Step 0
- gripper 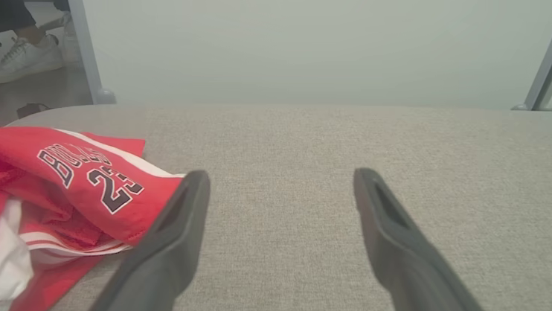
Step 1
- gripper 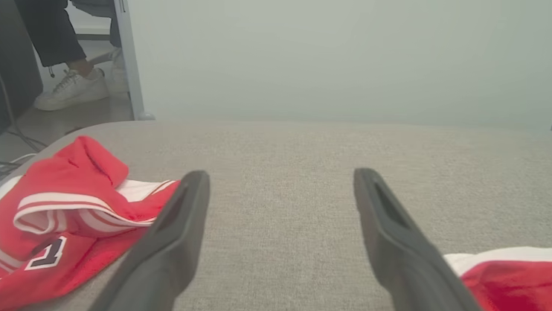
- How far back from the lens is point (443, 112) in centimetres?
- Roughly 83.0cm.
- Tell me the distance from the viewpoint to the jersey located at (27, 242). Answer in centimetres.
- Roughly 24.9cm.
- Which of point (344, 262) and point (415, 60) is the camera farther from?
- Point (415, 60).
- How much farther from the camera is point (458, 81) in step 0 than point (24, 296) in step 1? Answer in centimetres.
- 56.5cm.
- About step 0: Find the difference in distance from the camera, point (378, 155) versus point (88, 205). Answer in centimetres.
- Roughly 14.8cm.
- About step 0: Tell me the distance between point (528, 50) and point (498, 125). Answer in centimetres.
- Roughly 43.8cm.
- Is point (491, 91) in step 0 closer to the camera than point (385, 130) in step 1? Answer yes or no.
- No.
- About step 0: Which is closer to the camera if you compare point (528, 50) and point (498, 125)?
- Point (498, 125).
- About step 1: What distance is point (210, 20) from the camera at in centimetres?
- Roughly 77.7cm.
